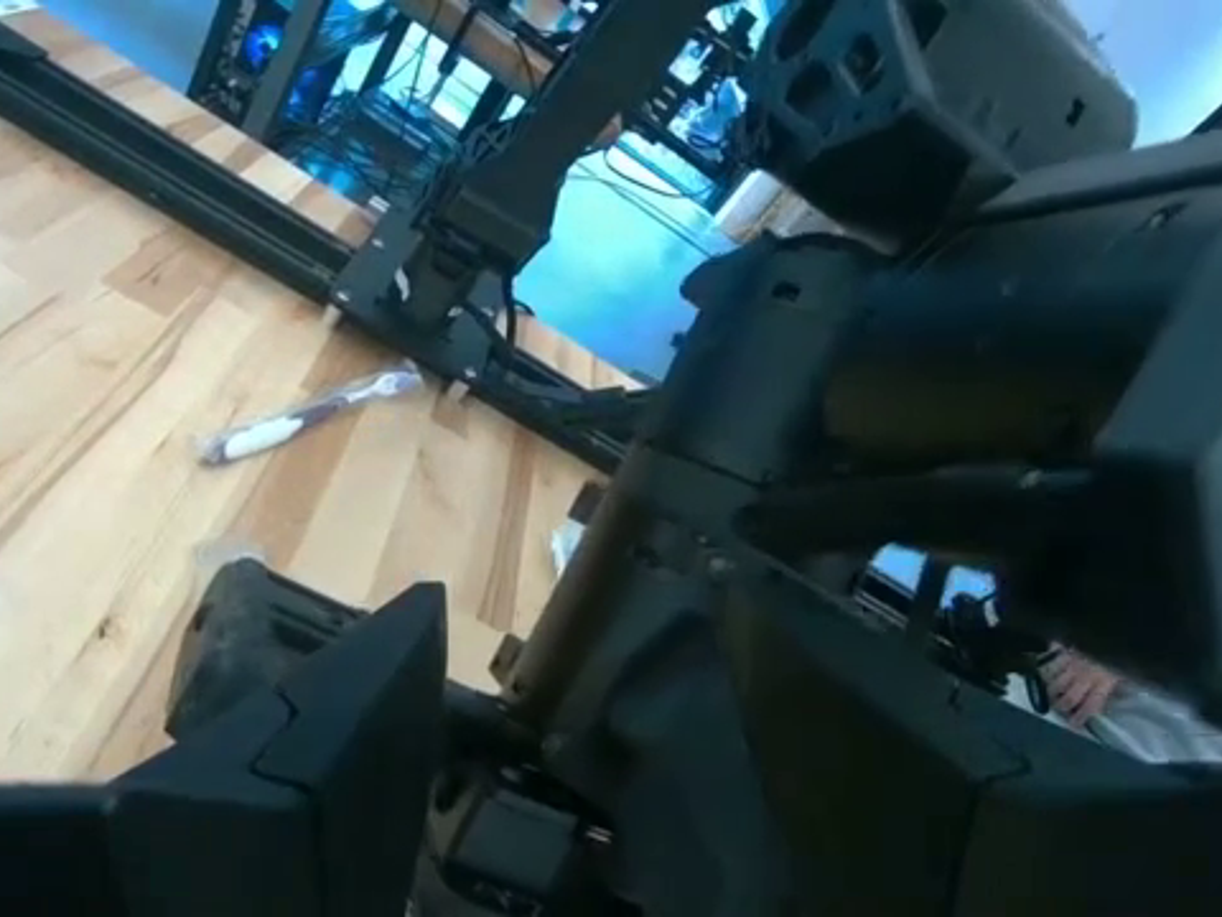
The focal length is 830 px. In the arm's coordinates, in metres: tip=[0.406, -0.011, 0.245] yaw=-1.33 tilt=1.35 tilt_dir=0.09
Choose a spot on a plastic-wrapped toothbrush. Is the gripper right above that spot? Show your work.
Plastic-wrapped toothbrush: pixel (243, 441)
Spot straight below the gripper: below the image
Gap right in the image ≈ -0.047 m
Gap up in the image ≈ 0.302 m
Image right, in the arm's axes = (cos(yaw), sin(yaw)) = (cos(-1.33), sin(-1.33)) = (0.238, -0.971)
Image up, in the arm's axes = (-sin(yaw), cos(yaw)) = (0.971, 0.238)
Move = gap right × image right + gap up × image up = -0.047 × (0.238, -0.971) + 0.302 × (0.971, 0.238) = (0.282, 0.118) m
Target = tip + move = (0.406, -0.011) + (0.282, 0.118) = (0.688, 0.107) m
Length of the move = √(0.282² + 0.118²) = 0.306 m
Lined up (within 0.02 m)? 0.306 ≥ 0.02, so no
